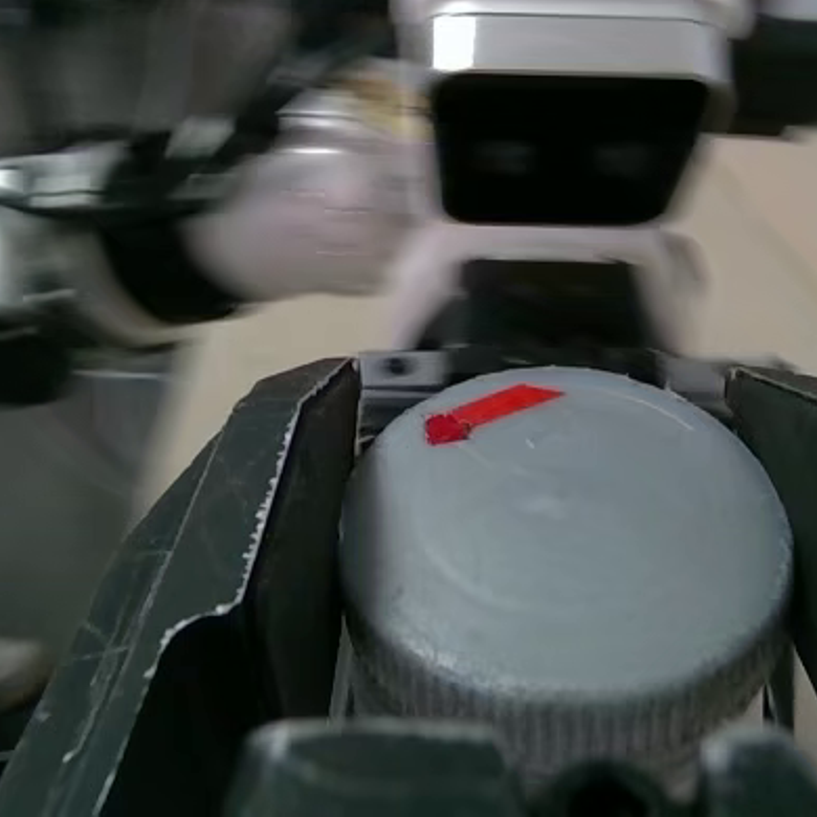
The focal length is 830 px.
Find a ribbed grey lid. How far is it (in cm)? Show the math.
Pixel: (568, 575)
Edges: (342, 570), (790, 570)
Size in the image = 790 - 342 = 448 px
True size: about 4.3 cm
Depth = focal length * true size / size in the image = 830 * 4.3 / 448 = 8.0 cm
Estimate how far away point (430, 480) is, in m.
0.089
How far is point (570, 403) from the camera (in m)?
0.100
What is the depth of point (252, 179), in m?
0.237
